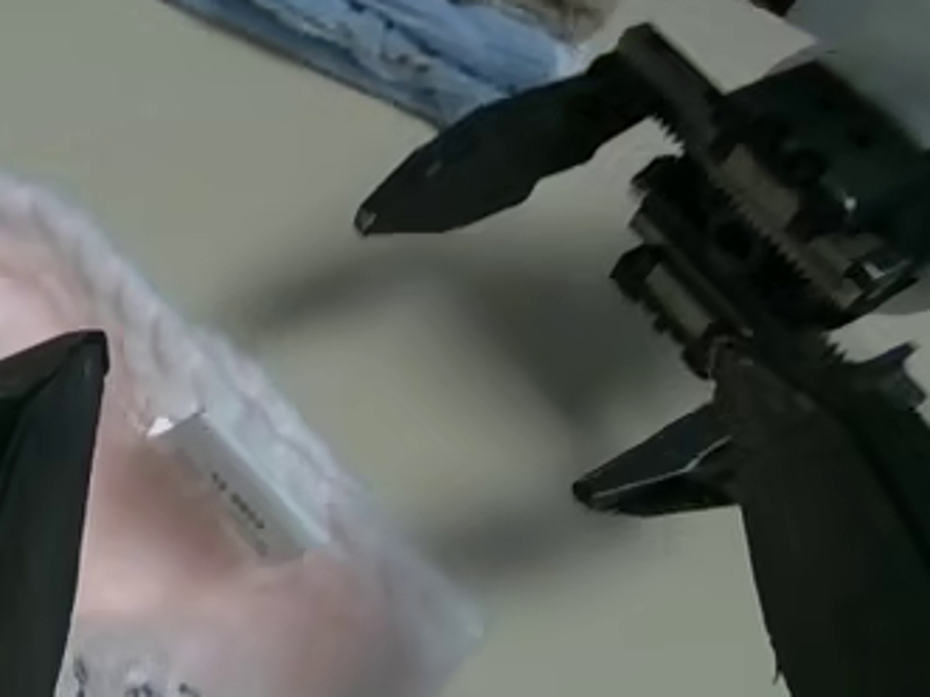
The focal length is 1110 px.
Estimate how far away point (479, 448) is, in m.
0.285
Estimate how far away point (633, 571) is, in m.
0.272
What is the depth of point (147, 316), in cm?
17.4
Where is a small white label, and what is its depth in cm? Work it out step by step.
Position in the image: (268, 521)
Endpoints: (171, 423), (302, 554)
Size in pixels = √((302 - 171)² + (554 - 423)²) = 185 px
Real size ≈ 2.7 cm
Distance from the camera = focal length × real size / size in pixels = 1110 × 2.7 / 185 = 16.2 cm
